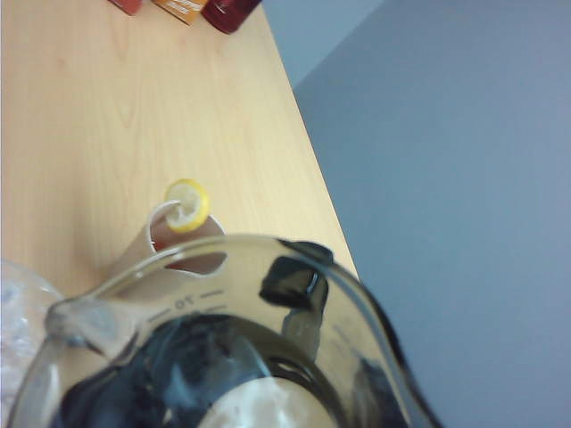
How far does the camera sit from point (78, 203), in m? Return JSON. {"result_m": 0.38}
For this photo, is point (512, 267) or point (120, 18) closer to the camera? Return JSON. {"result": "point (120, 18)"}
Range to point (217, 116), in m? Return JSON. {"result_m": 0.61}
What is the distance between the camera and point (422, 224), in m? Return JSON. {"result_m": 1.63}
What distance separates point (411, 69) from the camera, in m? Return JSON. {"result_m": 1.85}
